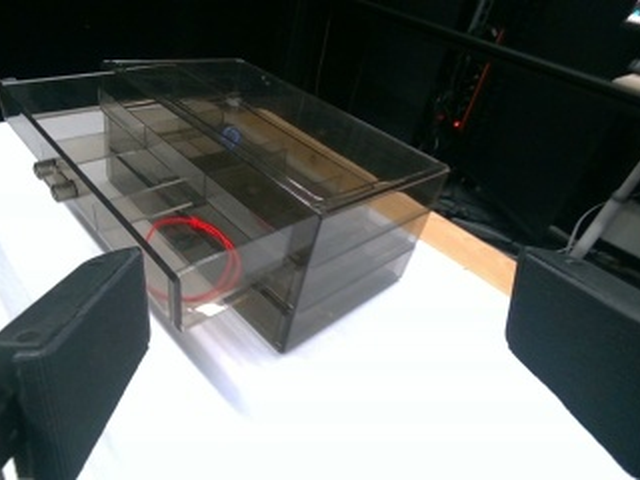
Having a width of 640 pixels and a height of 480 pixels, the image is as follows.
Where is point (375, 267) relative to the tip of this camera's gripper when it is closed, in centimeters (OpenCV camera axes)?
(3.6, 1.2, 18.7)

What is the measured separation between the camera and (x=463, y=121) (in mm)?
1933

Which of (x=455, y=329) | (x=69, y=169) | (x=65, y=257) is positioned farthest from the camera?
(x=455, y=329)

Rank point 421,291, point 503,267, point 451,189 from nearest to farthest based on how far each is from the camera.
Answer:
point 421,291 < point 503,267 < point 451,189

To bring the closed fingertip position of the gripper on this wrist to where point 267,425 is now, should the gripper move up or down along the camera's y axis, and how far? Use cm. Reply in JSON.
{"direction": "down", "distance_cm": 9.2}

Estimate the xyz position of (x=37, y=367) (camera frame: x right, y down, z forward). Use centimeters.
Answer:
(-3.8, 1.7, 5.6)

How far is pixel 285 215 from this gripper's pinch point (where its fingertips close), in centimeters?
11.8

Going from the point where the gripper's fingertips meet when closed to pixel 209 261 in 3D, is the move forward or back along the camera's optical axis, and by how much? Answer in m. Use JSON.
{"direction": "forward", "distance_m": 0.063}

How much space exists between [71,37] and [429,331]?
1.034 meters

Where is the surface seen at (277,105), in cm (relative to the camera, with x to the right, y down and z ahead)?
(-3.8, -11.8, 38.0)

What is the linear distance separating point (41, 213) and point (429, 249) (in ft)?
1.075

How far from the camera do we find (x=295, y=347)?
0.276 m

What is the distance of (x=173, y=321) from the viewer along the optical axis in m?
0.178

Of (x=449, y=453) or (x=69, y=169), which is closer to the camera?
(x=69, y=169)

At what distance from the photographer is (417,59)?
1.454 meters

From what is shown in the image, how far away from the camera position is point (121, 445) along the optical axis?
0.201m

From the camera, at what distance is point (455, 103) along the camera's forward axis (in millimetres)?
1889

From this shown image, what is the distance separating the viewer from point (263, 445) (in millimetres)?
220

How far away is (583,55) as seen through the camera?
1.490 metres

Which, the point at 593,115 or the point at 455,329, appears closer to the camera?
the point at 455,329

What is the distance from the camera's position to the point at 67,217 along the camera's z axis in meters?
0.323

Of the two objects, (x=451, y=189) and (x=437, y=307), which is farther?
(x=451, y=189)

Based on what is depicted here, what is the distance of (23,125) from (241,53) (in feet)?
3.916

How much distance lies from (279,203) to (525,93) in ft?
5.835

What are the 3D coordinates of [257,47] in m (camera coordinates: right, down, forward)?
(-0.201, -0.613, 1.367)

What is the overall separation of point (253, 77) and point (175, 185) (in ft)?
0.502

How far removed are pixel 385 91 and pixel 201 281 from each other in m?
1.502
